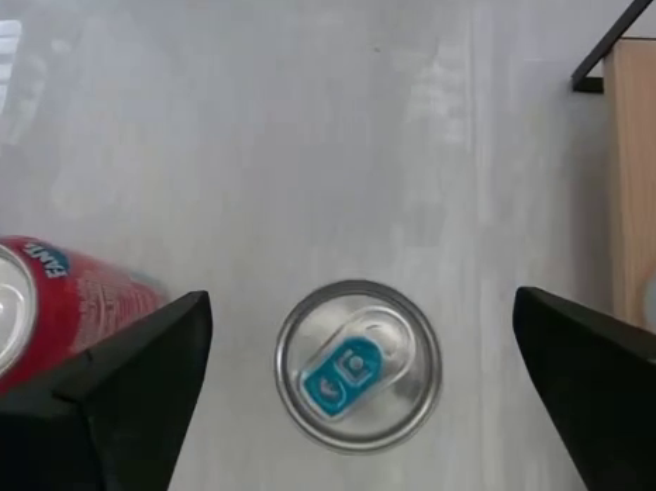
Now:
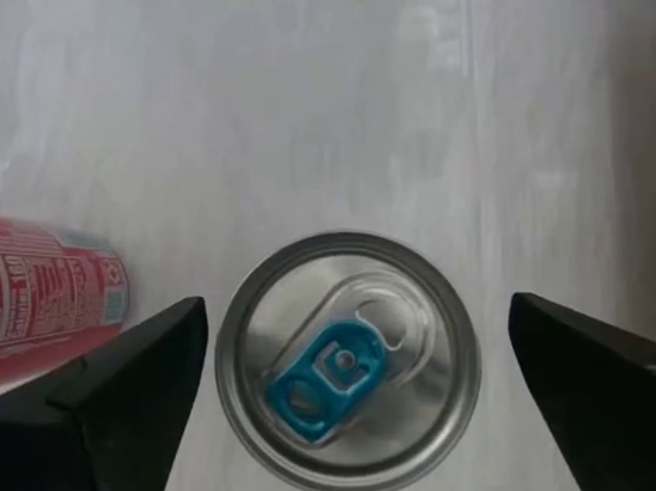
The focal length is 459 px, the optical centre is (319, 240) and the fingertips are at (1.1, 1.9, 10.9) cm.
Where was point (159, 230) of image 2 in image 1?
[200, 275]
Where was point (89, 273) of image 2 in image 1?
[149, 304]
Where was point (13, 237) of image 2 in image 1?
[105, 272]
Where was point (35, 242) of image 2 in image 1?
[117, 277]
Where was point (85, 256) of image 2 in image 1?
[146, 291]
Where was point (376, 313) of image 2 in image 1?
[377, 333]
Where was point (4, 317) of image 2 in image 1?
[100, 330]
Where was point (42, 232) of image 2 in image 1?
[120, 270]
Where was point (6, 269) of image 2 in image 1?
[103, 295]
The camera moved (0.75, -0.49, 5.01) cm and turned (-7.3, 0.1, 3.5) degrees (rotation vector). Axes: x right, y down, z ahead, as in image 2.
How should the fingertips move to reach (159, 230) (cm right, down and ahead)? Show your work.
Same point in image 1: (200, 275)
Lens distortion: small
Without the rotation = (200, 275) rotated by (7.3, -0.1, -3.5) degrees = (200, 224)
Parallax in x = 200 - 159 = 41 px
Pixels from centre = 200 - 319 = -119 px
Depth = (focal length * move right - pixels from centre * move ahead) / parallax = (459 * 0.75 - (-119) * 5.01) / 41 = (344.25 - (-596.19)) / 41 = 940.44 / 41 = 22.9 cm
Right of the camera = (x - centre x) * depth / focal length = (159 - 319) * 22.9 / 459 = -8.0 cm
Down from the camera = (y - centre y) * depth / focal length = (230 - 240) * 22.9 / 459 = -0.5 cm
Offset = (right, down, depth) - fingertips = (-8.0, -0.5, 22.9) - (1.1, 1.9, 10.9) = (-9.1, -2.4, 12.0) cm
If I closed now, would that point be between the fingertips? no
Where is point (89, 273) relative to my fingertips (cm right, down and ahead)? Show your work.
Same point in image 1: (149, 304)
Lens distortion: small
Without the rotation = (149, 304) rotated by (7.3, -0.1, -3.5) degrees = (152, 255)
Parallax in x = 152 - 89 = 63 px
Pixels from centre = 152 - 319 = -167 px
Depth = (focal length * move right - pixels from centre * move ahead) / parallax = (459 * 0.75 - (-167) * 5.01) / 63 = (344.25 - (-836.67)) / 63 = 1180.92 / 63 = 18.7 cm
Right of the camera = (x - centre x) * depth / focal length = (89 - 319) * 18.7 / 459 = -9.4 cm
Down from the camera = (y - centre y) * depth / focal length = (273 - 240) * 18.7 / 459 = 1.3 cm
Offset = (right, down, depth) - fingertips = (-9.4, 1.3, 18.7) - (1.1, 1.9, 10.9) = (-10.5, -0.6, 7.8) cm
If I closed now, would that point be between the fingertips? no
